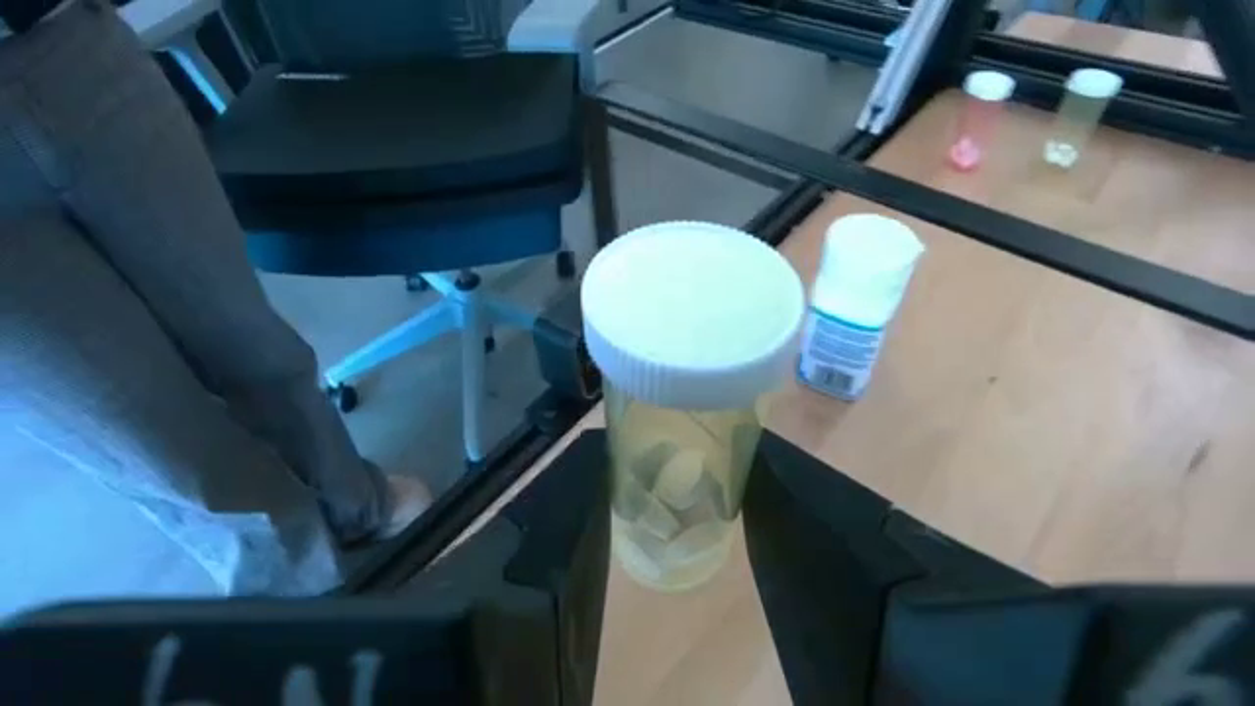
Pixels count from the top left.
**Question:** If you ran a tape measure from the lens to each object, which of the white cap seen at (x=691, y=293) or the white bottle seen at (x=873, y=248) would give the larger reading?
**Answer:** the white bottle

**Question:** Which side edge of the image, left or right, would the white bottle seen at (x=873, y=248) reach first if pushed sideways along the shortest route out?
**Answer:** right

